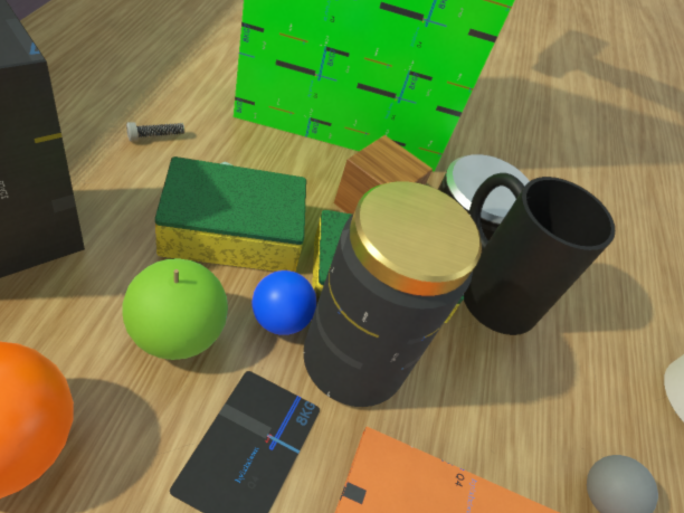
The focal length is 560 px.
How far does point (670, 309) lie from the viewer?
0.483 meters

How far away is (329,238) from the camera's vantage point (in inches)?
15.77

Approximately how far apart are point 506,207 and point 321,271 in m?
0.182

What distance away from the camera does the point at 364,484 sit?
0.319 m

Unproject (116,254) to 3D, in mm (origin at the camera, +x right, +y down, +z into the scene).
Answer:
(-158, -2, 391)

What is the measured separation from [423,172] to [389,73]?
0.292 ft

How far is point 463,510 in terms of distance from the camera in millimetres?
323

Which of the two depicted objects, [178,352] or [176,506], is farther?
[178,352]

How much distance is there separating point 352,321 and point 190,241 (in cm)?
15.1

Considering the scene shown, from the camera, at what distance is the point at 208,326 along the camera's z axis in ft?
1.065

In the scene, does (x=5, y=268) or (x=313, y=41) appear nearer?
(x=5, y=268)

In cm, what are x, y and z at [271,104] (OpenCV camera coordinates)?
(-6.3, -13.5, 49.6)

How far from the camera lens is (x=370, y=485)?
32.0 centimetres

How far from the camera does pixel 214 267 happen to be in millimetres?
403

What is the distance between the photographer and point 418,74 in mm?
455

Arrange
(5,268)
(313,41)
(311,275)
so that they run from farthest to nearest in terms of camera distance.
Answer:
(313,41) → (311,275) → (5,268)

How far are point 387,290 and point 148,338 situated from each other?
14.4 cm

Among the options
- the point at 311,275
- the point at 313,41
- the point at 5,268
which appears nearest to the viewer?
the point at 5,268

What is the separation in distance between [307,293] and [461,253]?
12.3 centimetres

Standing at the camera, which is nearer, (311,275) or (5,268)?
(5,268)

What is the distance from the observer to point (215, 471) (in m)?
0.314

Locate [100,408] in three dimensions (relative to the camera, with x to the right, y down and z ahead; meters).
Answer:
(-0.140, 0.088, 0.323)

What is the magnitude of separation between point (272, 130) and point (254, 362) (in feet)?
0.787
